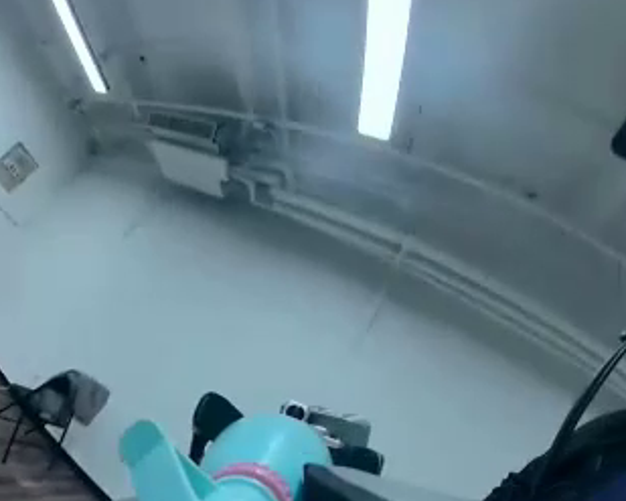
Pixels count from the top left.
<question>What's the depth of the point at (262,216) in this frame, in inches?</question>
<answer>128.8 inches.</answer>
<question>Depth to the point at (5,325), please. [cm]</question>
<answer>237.4 centimeters.</answer>
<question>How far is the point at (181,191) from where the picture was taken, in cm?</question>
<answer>353.1 centimeters.</answer>
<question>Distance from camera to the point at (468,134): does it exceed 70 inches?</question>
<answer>Yes.</answer>
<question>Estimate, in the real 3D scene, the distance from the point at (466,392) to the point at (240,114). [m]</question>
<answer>3.027 meters.</answer>
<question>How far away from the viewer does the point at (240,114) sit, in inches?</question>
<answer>104.4 inches.</answer>
